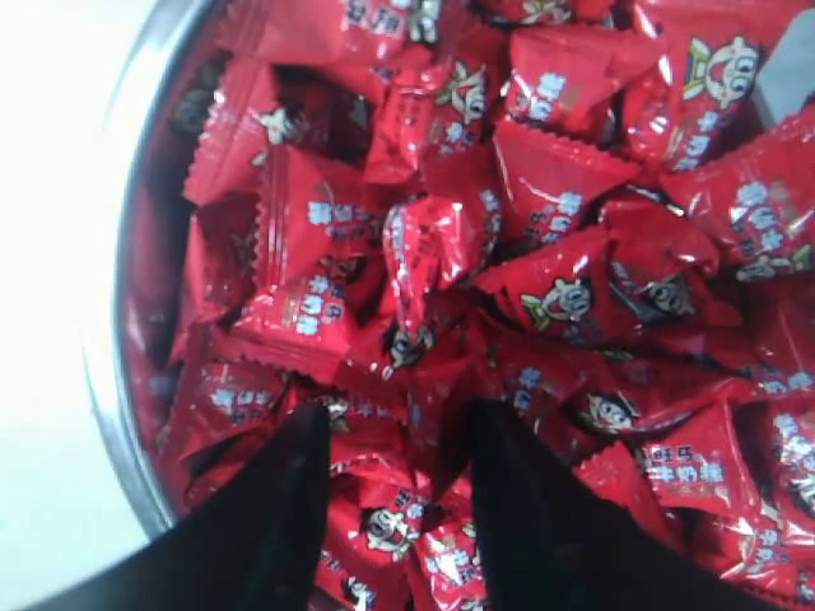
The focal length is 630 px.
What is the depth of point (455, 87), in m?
0.121
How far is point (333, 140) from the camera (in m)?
0.131
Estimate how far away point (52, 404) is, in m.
0.184
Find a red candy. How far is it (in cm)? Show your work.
Pixel: (548, 203)
Endpoints: (538, 245), (570, 140)
Apparent size = √((570 - 538)² + (245 - 140)²) = 110 px
Actual size ≈ 2.3 cm
Distance from the camera = focal length × actual size / apparent size = 630 × 2.3 / 110 = 13.2 cm
